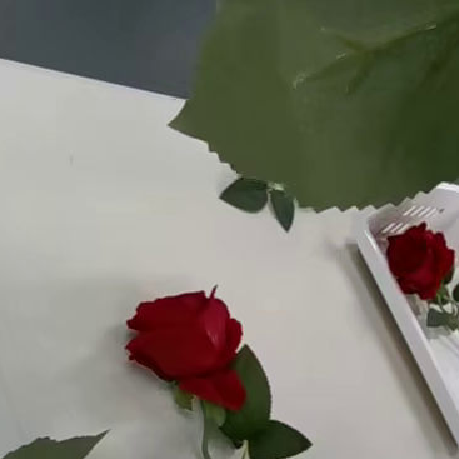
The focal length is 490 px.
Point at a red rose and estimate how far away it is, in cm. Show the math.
Pixel: (419, 260)
Endpoints: (394, 277), (451, 249)
Apparent size = √((451 − 394)² + (277 − 249)²) = 64 px
Physical size ≈ 8.1 cm
Distance = focal length × physical size / apparent size = 490 × 8.1 / 64 = 62.0 cm
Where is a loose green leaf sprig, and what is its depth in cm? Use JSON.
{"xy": [268, 198], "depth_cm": 58.5}
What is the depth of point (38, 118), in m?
0.408
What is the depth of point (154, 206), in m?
0.452
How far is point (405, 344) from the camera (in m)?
0.649
